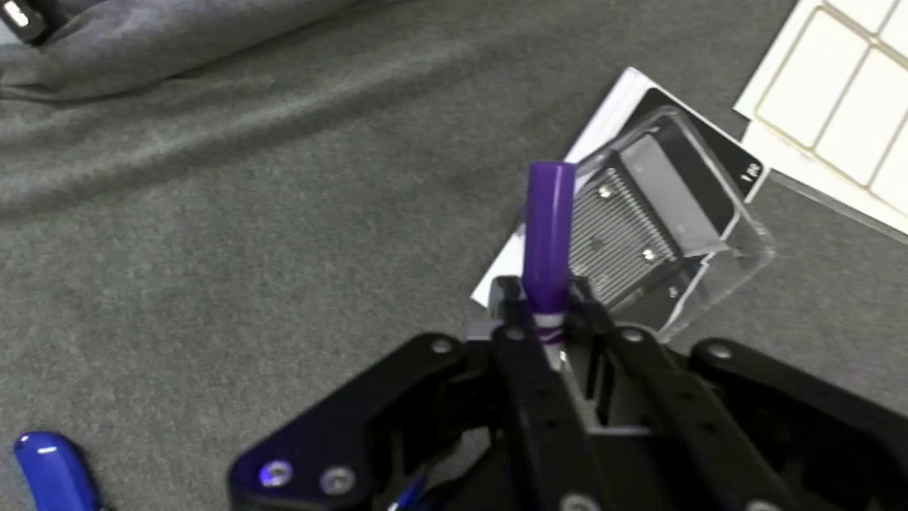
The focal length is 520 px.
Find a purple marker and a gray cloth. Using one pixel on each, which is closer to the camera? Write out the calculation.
Purple marker: pixel (553, 174), depth ≈ 15.3 cm
Gray cloth: pixel (259, 208), depth ≈ 34.8 cm
Compare the depths: 15.3 < 34.8
Closer: purple marker
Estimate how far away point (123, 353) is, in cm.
33.2
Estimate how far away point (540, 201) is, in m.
0.155
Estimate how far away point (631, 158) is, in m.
0.332
